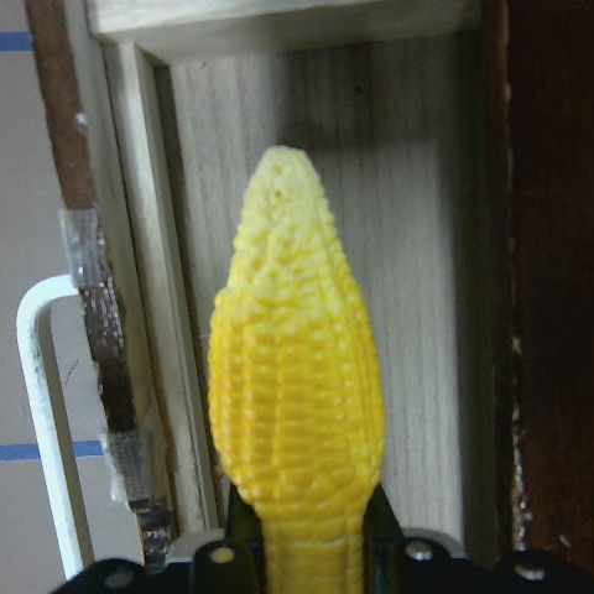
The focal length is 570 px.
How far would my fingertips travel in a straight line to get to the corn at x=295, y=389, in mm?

approx. 46 millimetres

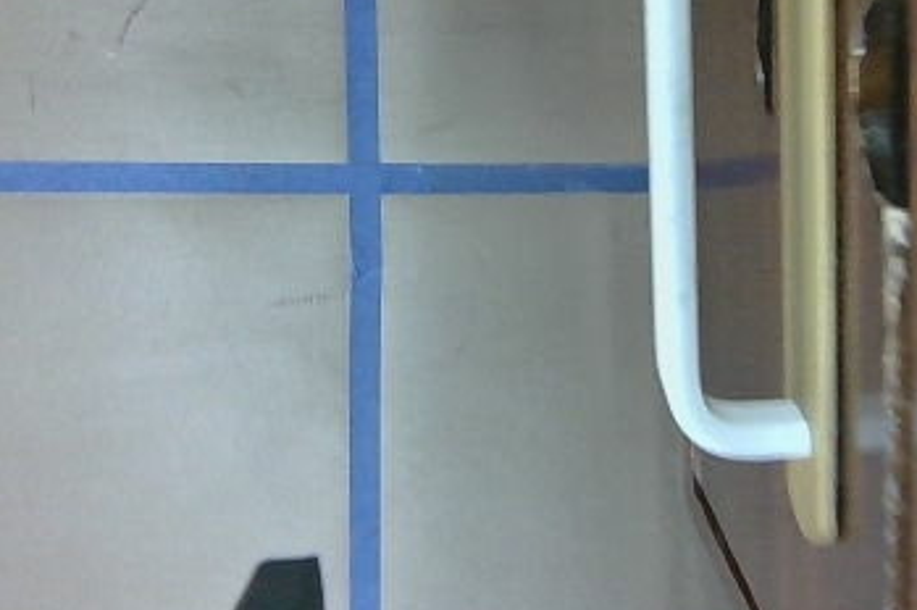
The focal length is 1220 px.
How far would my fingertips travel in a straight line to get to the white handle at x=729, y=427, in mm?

approx. 93 millimetres

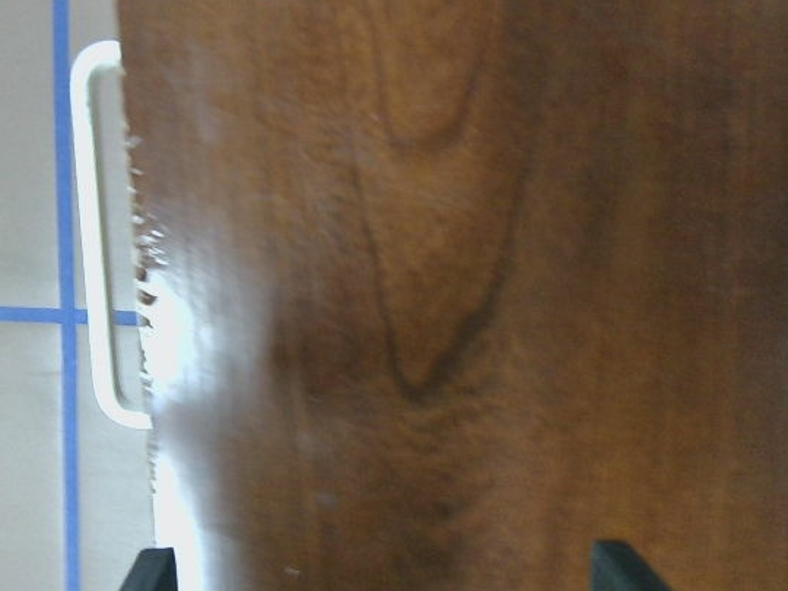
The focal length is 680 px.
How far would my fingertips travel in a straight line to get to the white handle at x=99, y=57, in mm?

approx. 236 millimetres

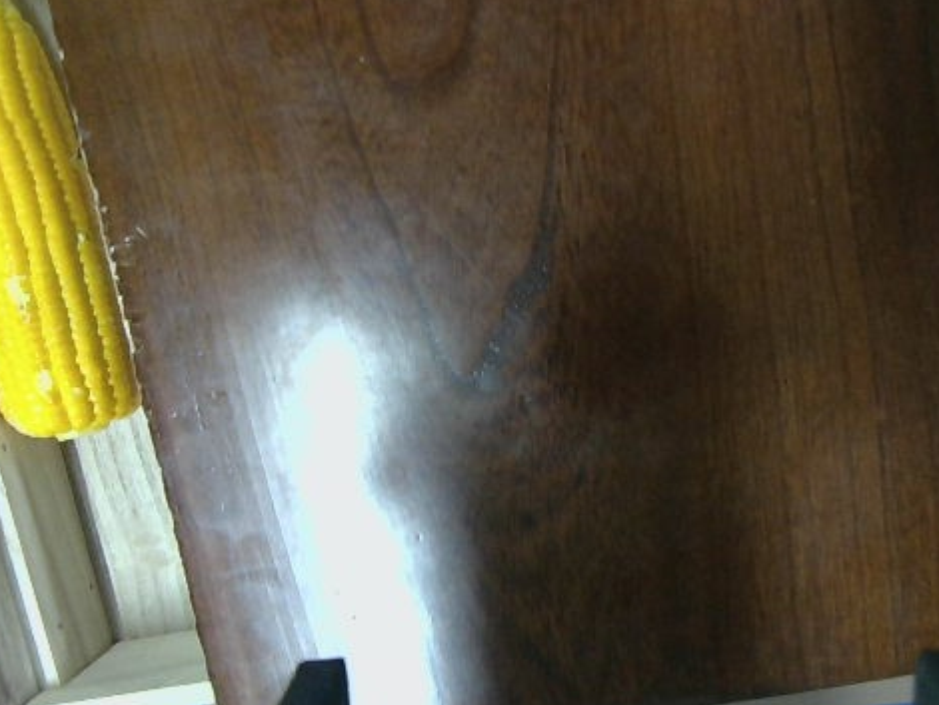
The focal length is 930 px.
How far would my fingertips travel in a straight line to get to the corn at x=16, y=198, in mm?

approx. 278 millimetres

